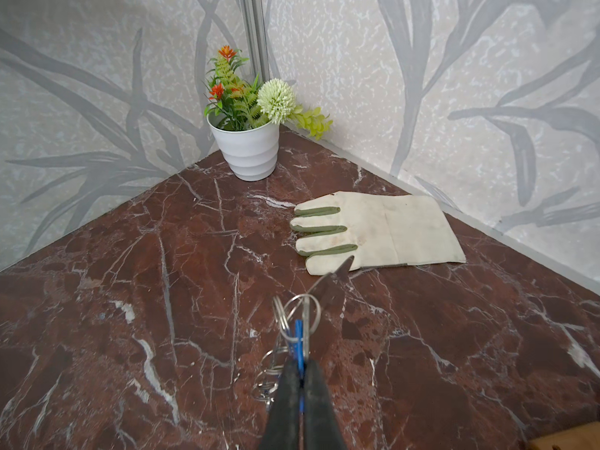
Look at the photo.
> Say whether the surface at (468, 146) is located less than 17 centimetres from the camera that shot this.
No
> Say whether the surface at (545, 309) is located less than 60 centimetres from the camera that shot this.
Yes
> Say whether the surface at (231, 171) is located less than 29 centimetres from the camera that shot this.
No
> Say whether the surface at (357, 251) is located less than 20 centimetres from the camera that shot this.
No
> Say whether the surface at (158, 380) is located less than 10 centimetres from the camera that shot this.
No
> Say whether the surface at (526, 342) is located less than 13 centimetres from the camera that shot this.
No
